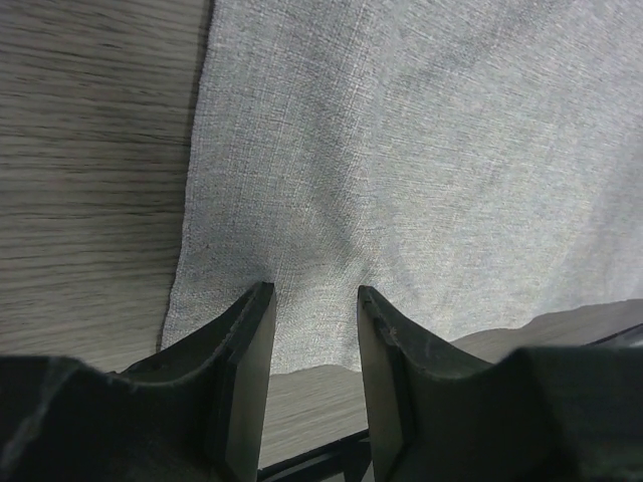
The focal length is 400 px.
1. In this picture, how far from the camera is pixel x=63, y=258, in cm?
11.0 cm or so.
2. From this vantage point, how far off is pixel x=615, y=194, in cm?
The camera is 26.3 cm from pixel x=615, y=194.
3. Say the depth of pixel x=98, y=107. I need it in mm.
It's roughly 96 mm from the lens.
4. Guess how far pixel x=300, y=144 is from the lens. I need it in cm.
12.8 cm, roughly.
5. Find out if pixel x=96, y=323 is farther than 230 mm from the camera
no
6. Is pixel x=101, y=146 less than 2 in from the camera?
no
